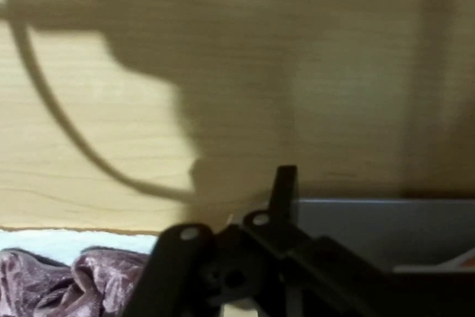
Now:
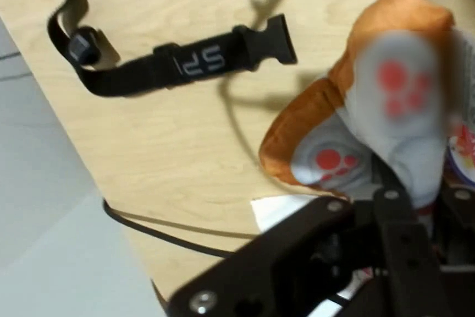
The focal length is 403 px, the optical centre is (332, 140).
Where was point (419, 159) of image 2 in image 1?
moved
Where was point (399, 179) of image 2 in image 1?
moved
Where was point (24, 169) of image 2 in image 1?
out of view
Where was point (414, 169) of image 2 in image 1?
moved
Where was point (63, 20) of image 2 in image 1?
out of view
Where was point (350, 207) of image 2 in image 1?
on the gripper
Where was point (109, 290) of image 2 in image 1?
out of view
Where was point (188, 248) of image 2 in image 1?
out of view
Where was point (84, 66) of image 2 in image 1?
out of view
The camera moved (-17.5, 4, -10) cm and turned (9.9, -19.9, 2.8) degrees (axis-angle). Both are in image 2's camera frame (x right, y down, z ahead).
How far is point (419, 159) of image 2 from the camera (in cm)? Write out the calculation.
Match in image 1: it moved, so can't triangulate
Estimated depth ≈ 13.5 cm
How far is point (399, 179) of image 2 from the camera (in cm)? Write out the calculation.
Match in image 1: it moved, so can't triangulate
Estimated depth ≈ 14.0 cm
